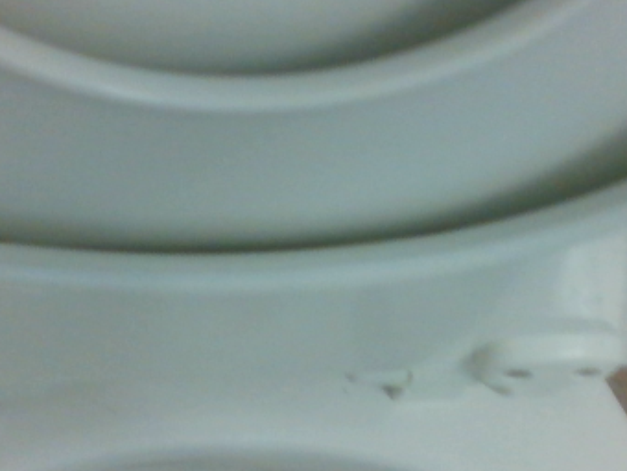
Q1. what is distance of pixel (152,301) to the camera
Answer in mm. Number only.
A1. 257

Q2. depth from camera for pixel (117,111)
Answer in mm. Number only.
A2. 208

Q3. I'm wondering how far pixel (246,150) is from pixel (152,301). Answer in mm. Number only.
A3. 53

Q4. Report the depth value at pixel (476,23). Answer in mm. Number only.
A4. 206

Q5. Pixel (554,446) is it farther from camera than pixel (319,13)?
A5. Yes.

Q6. Pixel (246,150) closer than 150mm to the lens?
A6. No.

Q7. What's the camera depth reading for pixel (482,150) in mm? Number only.
A7. 230

